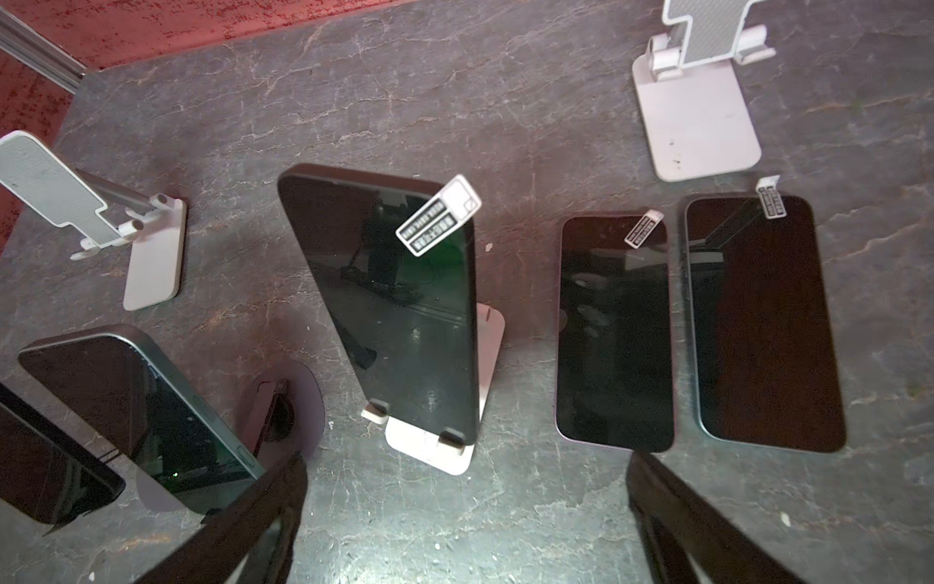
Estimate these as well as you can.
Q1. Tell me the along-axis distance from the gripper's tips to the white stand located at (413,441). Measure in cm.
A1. Approximately 10.1 cm.

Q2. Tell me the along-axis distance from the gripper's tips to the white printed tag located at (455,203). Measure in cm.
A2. Approximately 2.6 cm.

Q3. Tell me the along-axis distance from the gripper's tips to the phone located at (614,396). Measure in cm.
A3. Approximately 9.8 cm.

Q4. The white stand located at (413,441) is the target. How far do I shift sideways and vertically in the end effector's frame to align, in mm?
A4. Go 35 mm left and 109 mm down.

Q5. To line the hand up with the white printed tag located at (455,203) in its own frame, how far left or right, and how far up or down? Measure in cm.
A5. Go 0.2 cm left and 6.7 cm up.

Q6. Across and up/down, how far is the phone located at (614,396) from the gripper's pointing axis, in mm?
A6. Move the gripper 97 mm right and 65 mm down.

